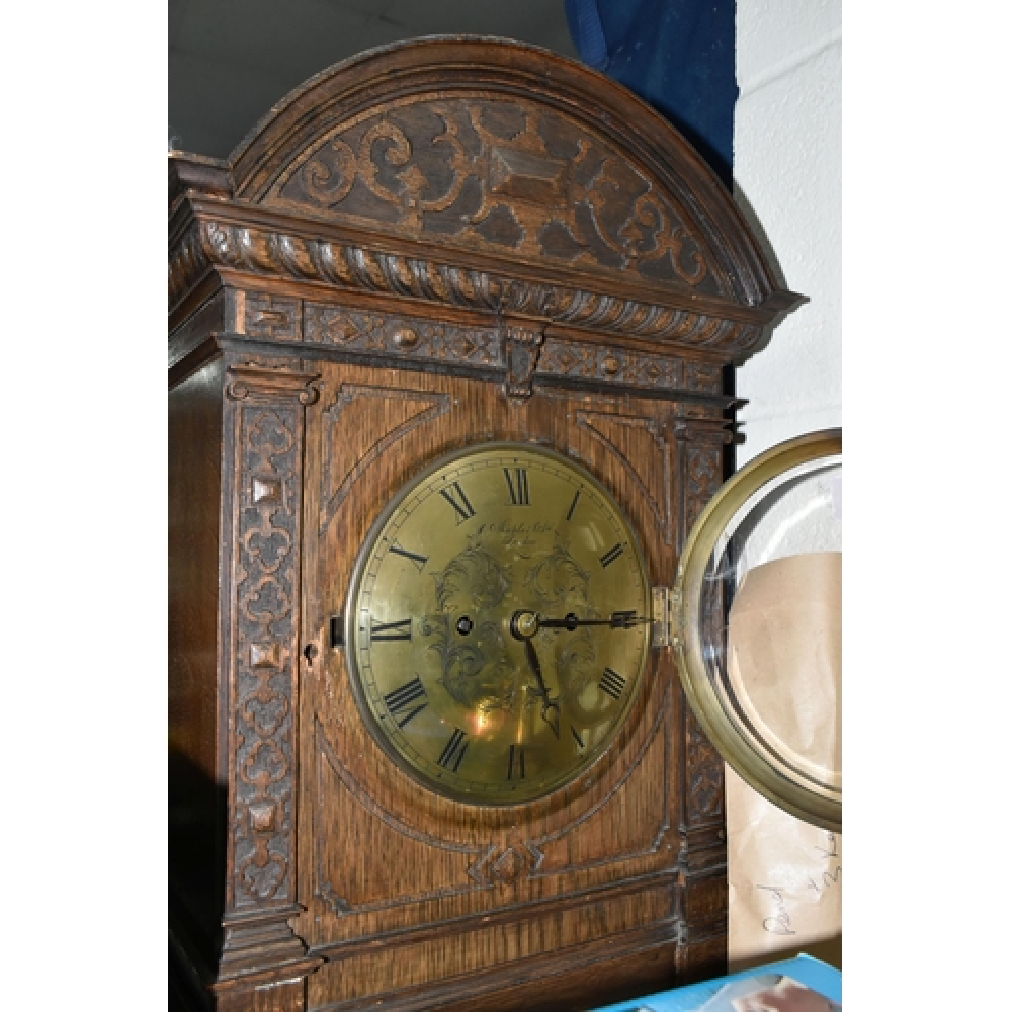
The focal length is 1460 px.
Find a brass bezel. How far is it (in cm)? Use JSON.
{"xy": [695, 648], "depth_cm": 112.3}
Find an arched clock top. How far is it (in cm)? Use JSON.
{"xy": [486, 191], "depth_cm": 128.7}
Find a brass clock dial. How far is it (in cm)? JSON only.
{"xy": [498, 622], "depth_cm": 127.9}
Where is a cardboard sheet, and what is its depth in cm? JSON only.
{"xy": [804, 739], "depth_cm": 108.3}
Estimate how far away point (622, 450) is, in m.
1.391
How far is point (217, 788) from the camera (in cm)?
118.7
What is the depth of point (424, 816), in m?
1.266
